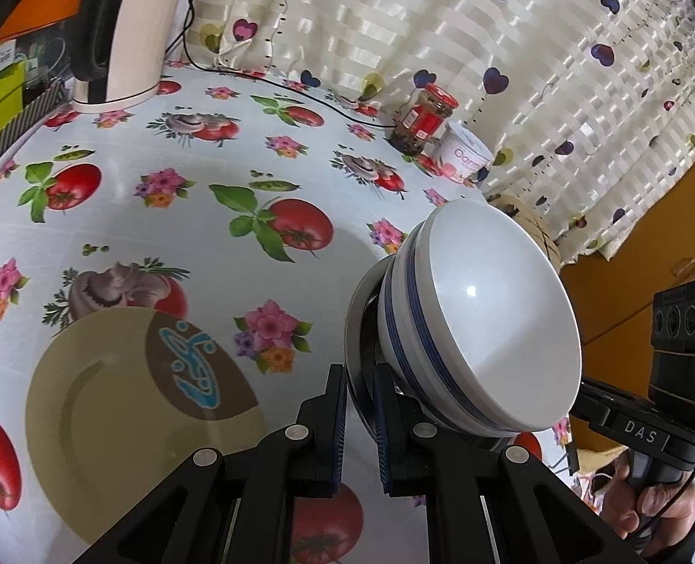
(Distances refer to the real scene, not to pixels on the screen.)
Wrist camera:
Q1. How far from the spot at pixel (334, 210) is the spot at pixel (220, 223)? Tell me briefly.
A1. The distance is about 12.6 centimeters.

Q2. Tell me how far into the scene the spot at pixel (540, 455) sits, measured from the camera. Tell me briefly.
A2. Estimated at 25.8 centimeters.

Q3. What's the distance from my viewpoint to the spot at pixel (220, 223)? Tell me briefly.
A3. The spot at pixel (220, 223) sits about 24.4 centimeters away.

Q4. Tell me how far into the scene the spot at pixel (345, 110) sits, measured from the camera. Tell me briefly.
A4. Depth: 51.2 centimeters.

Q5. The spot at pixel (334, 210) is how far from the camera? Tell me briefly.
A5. About 31.9 centimeters from the camera.

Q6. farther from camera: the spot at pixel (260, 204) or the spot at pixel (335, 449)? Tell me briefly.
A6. That would be the spot at pixel (260, 204).

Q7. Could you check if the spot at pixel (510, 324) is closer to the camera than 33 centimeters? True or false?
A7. True

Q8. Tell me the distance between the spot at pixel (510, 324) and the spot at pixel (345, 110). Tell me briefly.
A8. About 52.1 centimeters apart.

